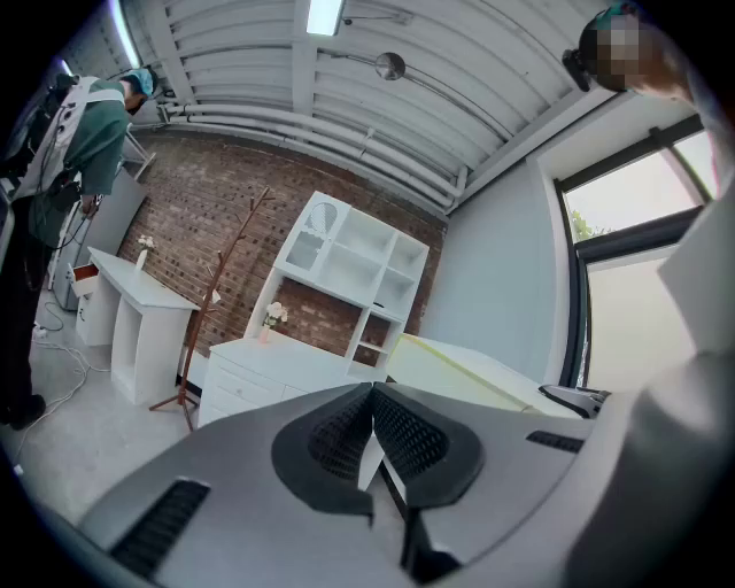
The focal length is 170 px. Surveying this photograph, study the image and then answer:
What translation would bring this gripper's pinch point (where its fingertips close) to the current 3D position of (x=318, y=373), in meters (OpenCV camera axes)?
(-0.320, 0.425, 0.867)

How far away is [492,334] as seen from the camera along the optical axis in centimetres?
90.0

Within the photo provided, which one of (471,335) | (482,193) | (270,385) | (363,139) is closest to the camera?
(270,385)

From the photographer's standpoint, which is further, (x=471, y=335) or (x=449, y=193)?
(x=449, y=193)

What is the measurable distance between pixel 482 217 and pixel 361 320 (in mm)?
1408

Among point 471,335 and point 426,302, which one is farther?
point 426,302

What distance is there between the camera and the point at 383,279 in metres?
1.516

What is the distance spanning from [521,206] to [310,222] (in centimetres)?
154.3

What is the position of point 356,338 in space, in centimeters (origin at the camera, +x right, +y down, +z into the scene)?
(-9.7, 30.7, 120.9)

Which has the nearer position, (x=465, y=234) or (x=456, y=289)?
(x=456, y=289)

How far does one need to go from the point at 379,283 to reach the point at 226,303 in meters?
1.300

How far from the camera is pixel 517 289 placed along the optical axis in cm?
83.7

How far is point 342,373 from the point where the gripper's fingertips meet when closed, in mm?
1139

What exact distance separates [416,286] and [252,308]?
136.0 cm

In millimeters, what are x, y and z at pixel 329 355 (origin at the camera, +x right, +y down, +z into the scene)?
(-335, 491, 1348)

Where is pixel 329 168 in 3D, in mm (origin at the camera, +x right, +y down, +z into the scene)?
(-442, -1366, 1597)

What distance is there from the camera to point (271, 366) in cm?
79.6

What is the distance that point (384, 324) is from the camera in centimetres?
155.0

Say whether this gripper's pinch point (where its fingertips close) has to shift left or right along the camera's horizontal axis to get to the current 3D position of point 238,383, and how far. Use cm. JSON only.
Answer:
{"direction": "left", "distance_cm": 62.2}

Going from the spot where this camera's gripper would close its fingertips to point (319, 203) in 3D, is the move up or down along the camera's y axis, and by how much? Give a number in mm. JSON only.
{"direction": "up", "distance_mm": 743}

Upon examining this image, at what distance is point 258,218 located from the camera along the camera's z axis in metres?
1.371

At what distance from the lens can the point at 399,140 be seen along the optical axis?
146.5 centimetres

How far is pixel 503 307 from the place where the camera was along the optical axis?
89.2 centimetres

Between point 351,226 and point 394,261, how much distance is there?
490 mm

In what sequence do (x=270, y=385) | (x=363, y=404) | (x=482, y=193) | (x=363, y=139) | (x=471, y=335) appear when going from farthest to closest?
(x=482, y=193) > (x=363, y=139) > (x=471, y=335) > (x=270, y=385) > (x=363, y=404)

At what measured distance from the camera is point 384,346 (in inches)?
55.56

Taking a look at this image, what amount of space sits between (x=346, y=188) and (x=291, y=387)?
1.782m
